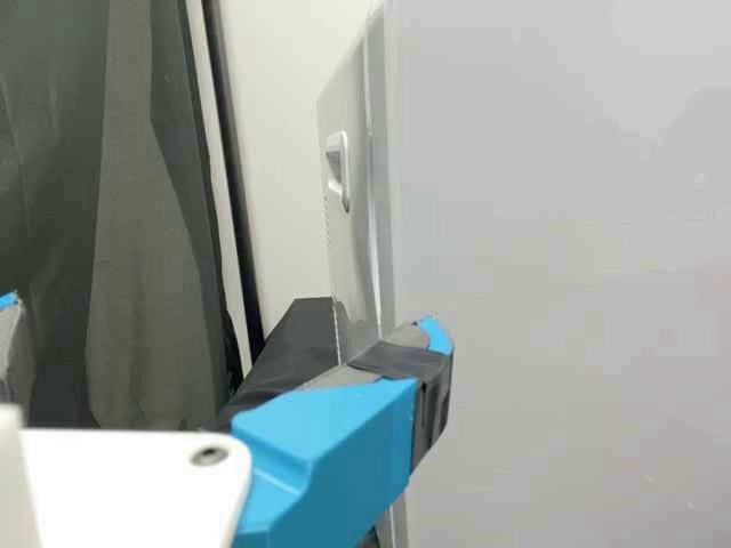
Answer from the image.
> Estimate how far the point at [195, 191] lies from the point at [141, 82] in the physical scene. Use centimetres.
16.7
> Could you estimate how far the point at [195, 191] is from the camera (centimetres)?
78.6
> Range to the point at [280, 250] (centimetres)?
100.1
